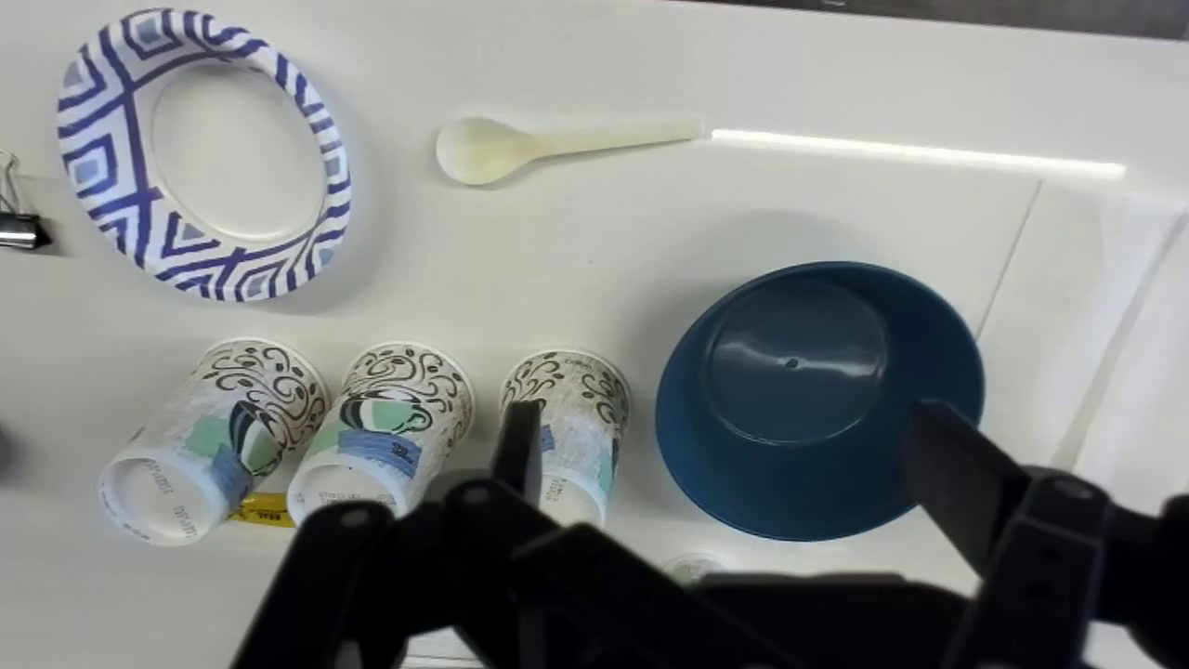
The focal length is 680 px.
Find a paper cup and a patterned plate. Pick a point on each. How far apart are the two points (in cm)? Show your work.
Paper cup: pixel (241, 414), depth ≈ 39.0 cm
Patterned plate: pixel (163, 40), depth ≈ 34.6 cm
Offset in the image plane ≈ 19.6 cm
Depth offset = 39.0 − 34.6 = 4.4 cm
Total distance = √(offset in the image plane² + depth offset²) = √(19.6² + 4.4²) = 20.1 cm
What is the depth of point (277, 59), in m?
0.344
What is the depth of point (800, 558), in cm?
50.3
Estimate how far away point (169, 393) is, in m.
0.461
